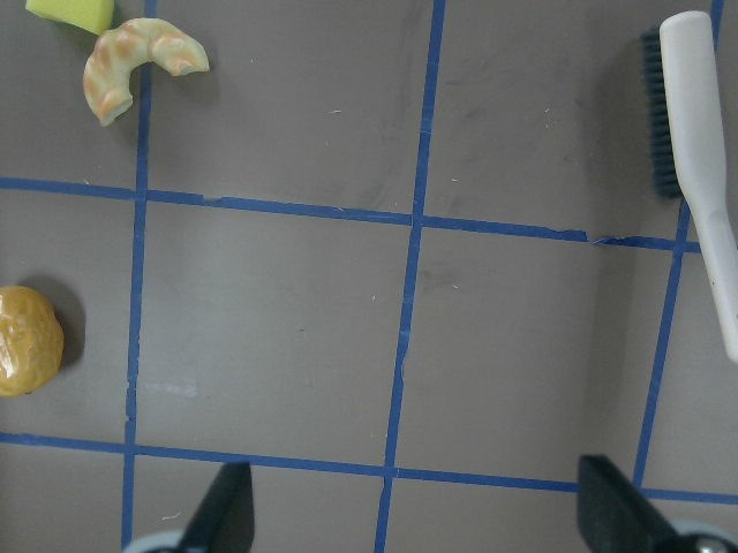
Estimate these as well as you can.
Question: If you had to move the handle at (713,225) by hand to line it up with the gripper, which sideways direction in the image would you move it?
Answer: left

Question: With the gripper held still, would the brush at (687,143) need to move right to line up with it?
Answer: No.

